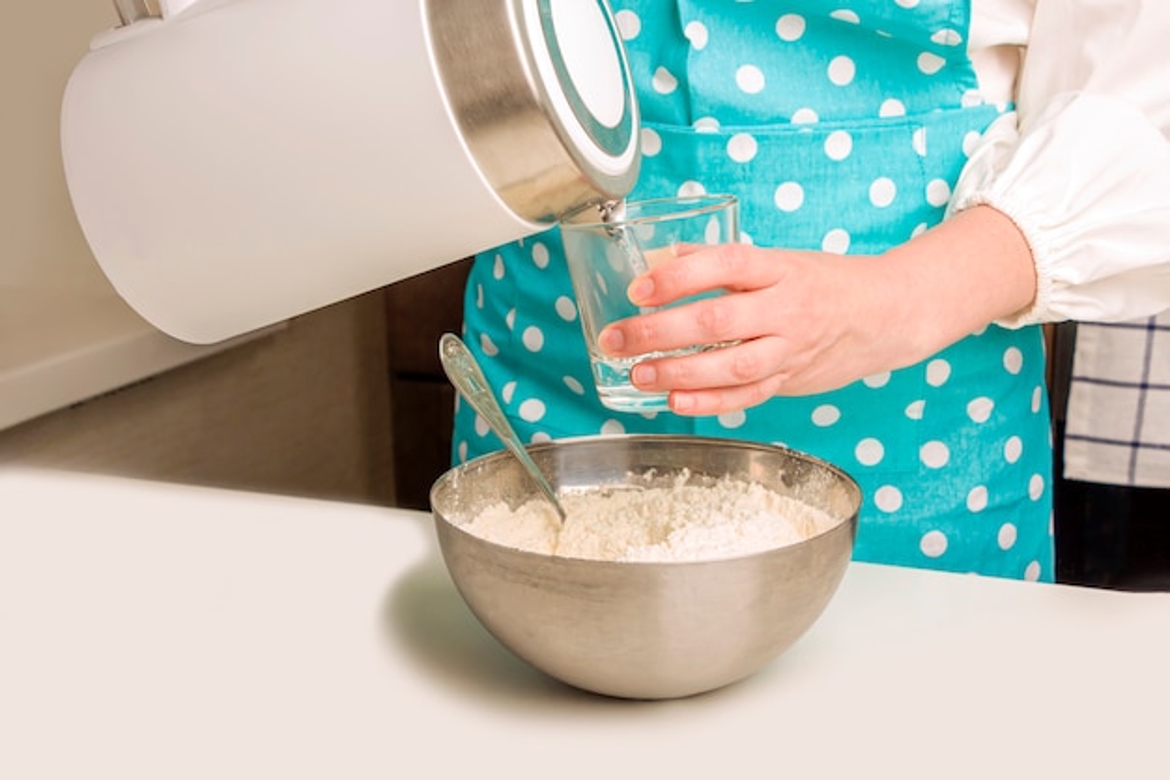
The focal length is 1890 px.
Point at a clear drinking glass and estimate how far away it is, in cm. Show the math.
Position in the image: (628, 259)
Opposite edges: (599, 395), (666, 199)
Span in pixels = √((666 - 599)² + (395 - 199)²) = 207 px
True span ≈ 10.5 cm
Depth = focal length × true span / span in pixels = 1890 × 10.5 / 207 = 95.9 cm
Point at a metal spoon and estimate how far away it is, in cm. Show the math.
Position in the image: (488, 408)
Opposite edges: (442, 337), (563, 520)
Span in pixels = √((563 - 442)² + (520 - 337)²) = 219 px
True span ≈ 12.0 cm
Depth = focal length × true span / span in pixels = 1890 × 12.0 / 219 = 103.6 cm
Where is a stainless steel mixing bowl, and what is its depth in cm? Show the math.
Position in the image: (647, 597)
Opposite edges: (449, 567), (841, 571)
Span in pixels = √((841 - 449)² + (571 - 567)²) = 392 px
True span ≈ 17.8 cm
Depth = focal length × true span / span in pixels = 1890 × 17.8 / 392 = 85.8 cm
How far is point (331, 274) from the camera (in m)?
0.929
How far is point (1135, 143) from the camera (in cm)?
109.8
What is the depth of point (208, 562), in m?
1.057
